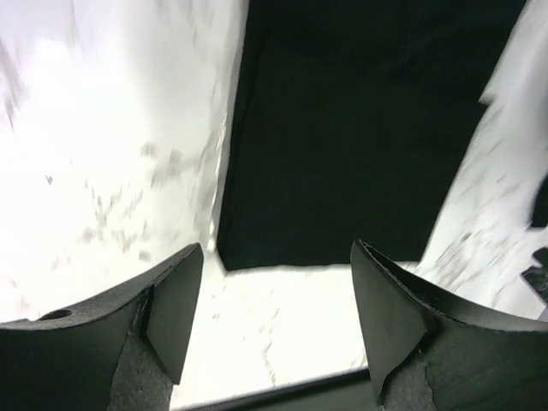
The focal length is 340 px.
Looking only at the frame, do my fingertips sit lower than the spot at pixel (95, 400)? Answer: no
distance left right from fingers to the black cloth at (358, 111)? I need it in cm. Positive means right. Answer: 7.1
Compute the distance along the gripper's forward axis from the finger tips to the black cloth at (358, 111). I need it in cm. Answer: 16.9
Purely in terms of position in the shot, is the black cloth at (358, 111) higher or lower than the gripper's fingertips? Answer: higher
